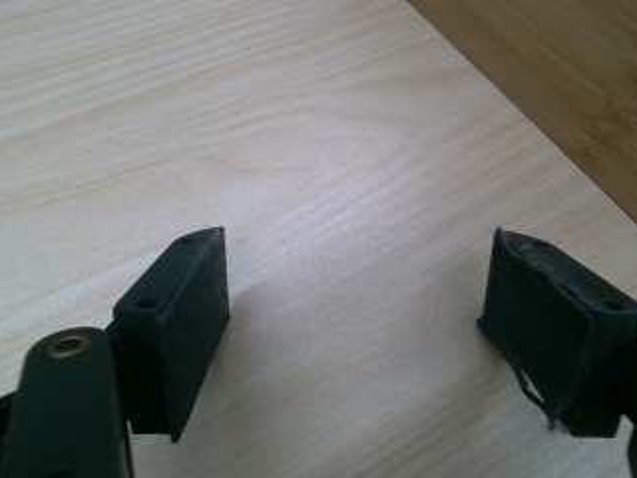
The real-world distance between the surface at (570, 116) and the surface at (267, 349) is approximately 4 inches.
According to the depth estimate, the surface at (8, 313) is 4 inches from the camera.
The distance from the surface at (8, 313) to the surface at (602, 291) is 5 inches.
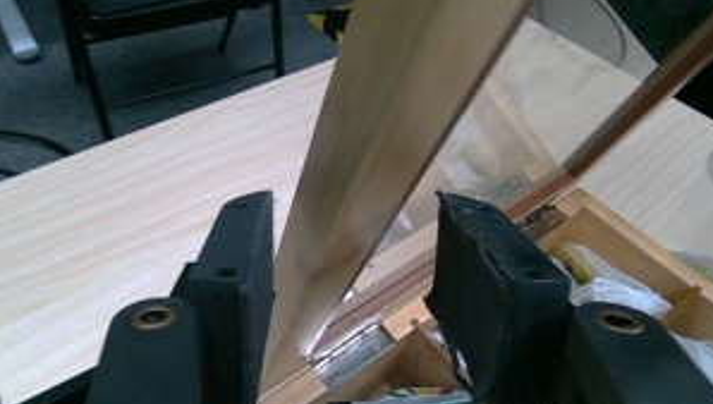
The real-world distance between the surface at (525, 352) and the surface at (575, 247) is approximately 10 inches.
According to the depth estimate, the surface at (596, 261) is 12 inches from the camera.
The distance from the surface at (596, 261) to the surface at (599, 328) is 10 inches.
